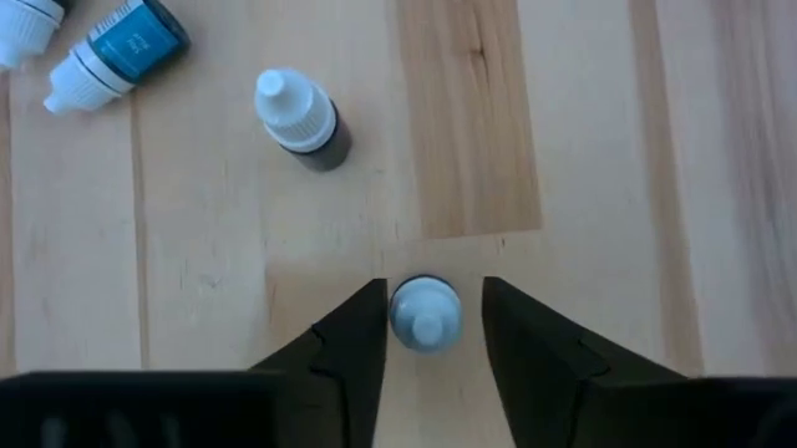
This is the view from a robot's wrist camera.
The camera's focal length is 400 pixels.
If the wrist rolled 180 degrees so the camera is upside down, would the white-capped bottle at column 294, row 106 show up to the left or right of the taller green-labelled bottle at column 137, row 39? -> left
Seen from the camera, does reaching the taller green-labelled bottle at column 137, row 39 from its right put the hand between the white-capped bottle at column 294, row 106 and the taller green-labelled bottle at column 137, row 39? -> yes
